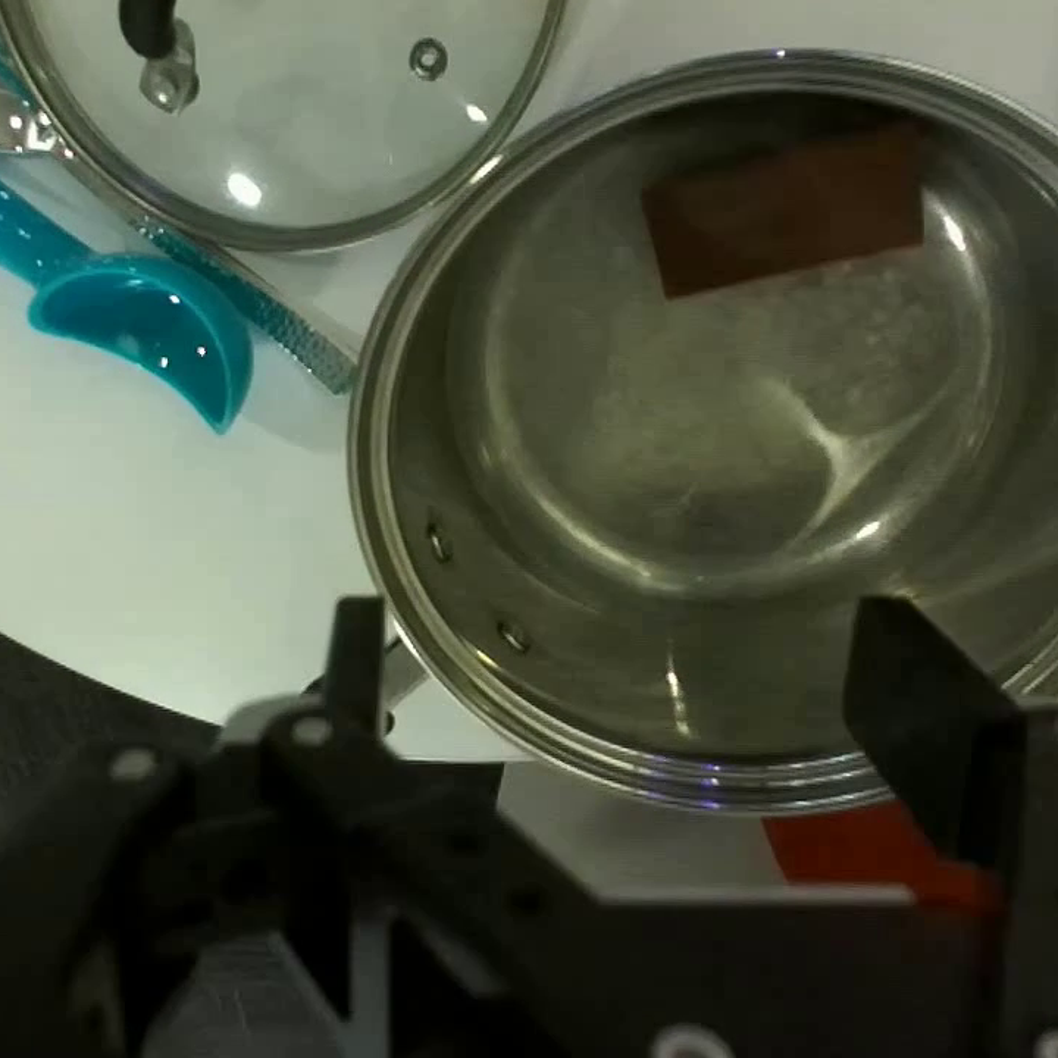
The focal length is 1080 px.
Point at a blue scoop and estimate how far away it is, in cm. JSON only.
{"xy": [130, 303], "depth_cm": 32.8}
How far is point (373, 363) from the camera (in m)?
0.247
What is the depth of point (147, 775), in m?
0.109
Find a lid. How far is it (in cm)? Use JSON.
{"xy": [319, 112], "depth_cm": 31.6}
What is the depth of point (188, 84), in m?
0.296
